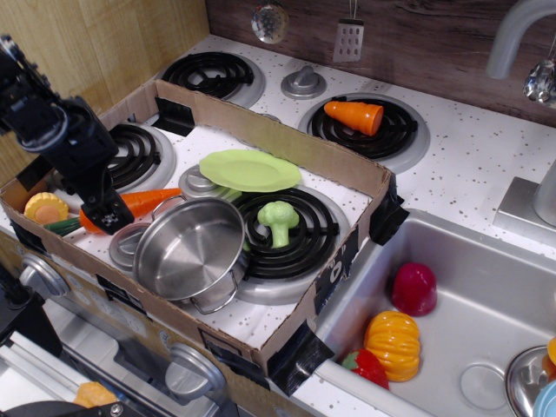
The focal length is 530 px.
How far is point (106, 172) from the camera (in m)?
0.490
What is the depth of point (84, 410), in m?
0.215
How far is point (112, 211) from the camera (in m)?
0.424
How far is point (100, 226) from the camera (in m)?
0.430
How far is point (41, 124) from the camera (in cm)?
36.7
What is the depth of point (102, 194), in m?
0.417
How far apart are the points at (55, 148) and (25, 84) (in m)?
0.049
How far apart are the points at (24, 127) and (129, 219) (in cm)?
11.9
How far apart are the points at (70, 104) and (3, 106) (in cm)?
5.0
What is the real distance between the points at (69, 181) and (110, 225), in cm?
5.7
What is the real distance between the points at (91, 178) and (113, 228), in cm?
6.1
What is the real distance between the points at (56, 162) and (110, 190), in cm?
4.7
